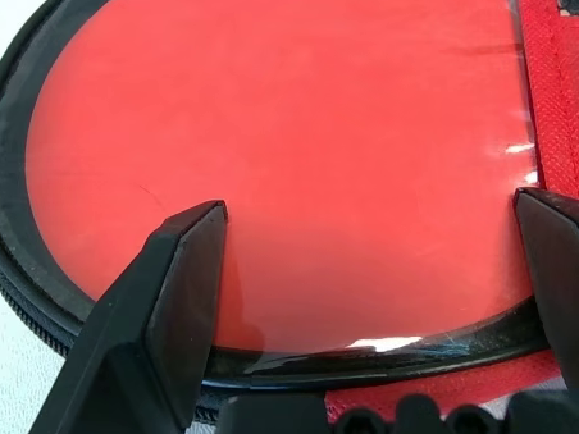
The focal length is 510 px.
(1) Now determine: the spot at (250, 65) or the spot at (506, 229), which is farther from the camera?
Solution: the spot at (250, 65)
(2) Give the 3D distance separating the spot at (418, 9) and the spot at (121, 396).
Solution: approximately 13.3 cm
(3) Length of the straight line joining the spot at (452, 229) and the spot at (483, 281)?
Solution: approximately 1.4 cm
